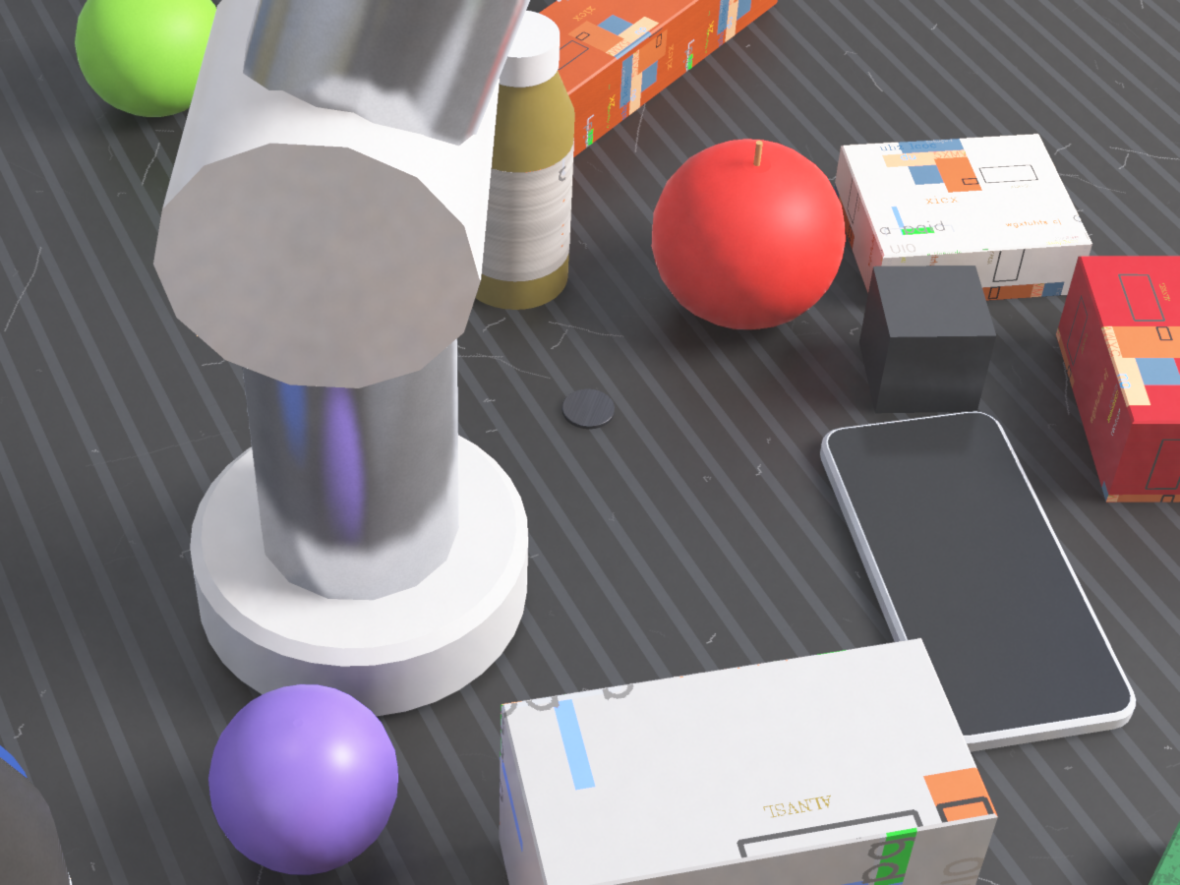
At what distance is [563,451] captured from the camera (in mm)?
746

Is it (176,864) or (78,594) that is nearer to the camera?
(176,864)

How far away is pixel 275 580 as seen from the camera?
651 millimetres

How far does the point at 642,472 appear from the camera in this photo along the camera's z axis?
29.13 inches

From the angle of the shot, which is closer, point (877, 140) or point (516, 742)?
point (516, 742)

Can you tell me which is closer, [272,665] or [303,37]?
[303,37]

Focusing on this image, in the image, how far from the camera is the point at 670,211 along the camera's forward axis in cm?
76.4

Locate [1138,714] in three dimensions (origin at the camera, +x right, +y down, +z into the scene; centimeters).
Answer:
(18.4, 9.1, 67.1)

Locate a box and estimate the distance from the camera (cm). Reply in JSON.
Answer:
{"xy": [963, 211], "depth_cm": 80.9}

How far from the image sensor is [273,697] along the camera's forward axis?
0.597 metres

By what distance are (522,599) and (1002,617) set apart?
0.165 m

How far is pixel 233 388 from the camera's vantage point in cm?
76.2

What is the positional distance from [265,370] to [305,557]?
3.94 inches

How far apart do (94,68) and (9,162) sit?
5.5 cm

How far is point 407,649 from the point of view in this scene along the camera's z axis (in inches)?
25.05

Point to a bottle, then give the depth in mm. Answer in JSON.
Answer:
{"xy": [529, 175], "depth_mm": 752}

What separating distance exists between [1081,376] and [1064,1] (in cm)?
27.9

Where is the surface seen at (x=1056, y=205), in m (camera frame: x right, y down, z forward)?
(0.190, -0.097, 0.815)

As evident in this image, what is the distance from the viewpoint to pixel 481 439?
0.749m
